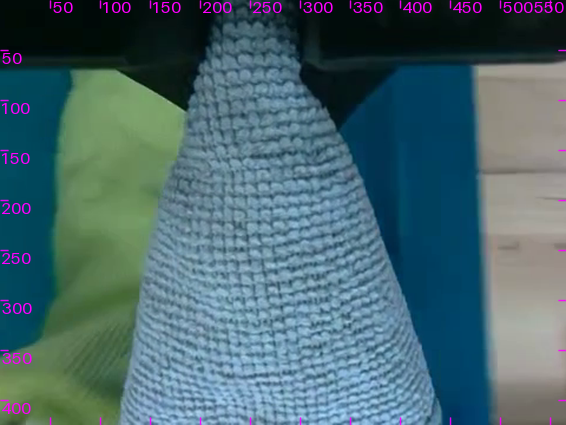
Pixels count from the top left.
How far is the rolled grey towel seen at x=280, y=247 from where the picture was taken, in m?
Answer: 0.069
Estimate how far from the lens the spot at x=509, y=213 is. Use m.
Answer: 0.209
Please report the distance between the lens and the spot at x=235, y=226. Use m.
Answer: 0.070
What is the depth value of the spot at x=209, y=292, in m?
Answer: 0.073
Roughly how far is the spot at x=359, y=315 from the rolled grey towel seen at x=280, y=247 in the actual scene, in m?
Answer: 0.020
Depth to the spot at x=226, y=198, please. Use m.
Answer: 0.069
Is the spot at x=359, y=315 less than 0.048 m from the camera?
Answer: No
